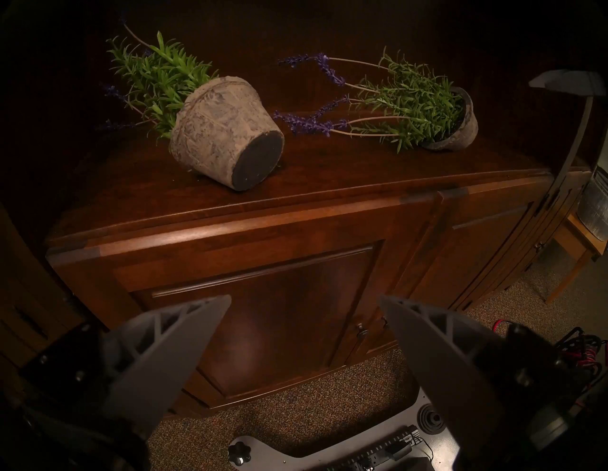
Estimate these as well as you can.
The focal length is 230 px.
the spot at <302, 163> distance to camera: 272 millimeters
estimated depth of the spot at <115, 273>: 183 millimeters
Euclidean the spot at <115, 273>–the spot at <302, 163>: 223 millimeters
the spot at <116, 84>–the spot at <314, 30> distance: 336 millimeters
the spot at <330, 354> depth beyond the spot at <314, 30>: 207 millimeters
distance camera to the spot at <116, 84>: 289 millimeters
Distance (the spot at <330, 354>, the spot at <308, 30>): 676 millimeters
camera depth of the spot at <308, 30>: 343 millimeters
